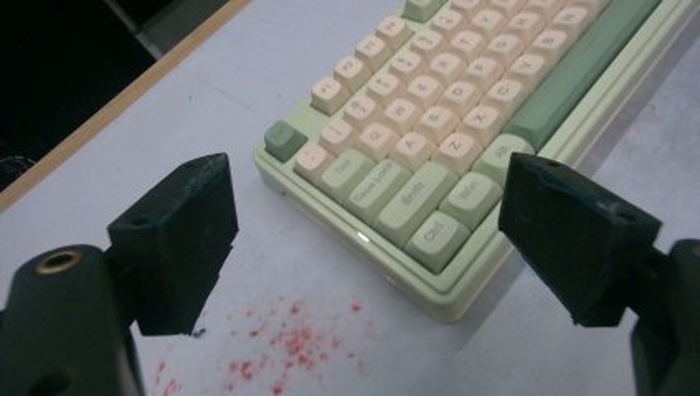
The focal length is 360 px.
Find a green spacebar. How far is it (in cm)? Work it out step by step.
Location: (540, 116)
Edge pixels: (567, 55), (596, 78)
Size in pixels = √((596 - 567)² + (78 - 55)²) = 37 px
Real size ≈ 1.7 cm
Depth = focal length × real size / size in pixels = 360 × 1.7 / 37 = 16.5 cm
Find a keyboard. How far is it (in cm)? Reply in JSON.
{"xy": [479, 80], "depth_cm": 17.8}
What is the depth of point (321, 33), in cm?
31.2
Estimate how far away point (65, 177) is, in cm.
33.2
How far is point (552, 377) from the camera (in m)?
0.129
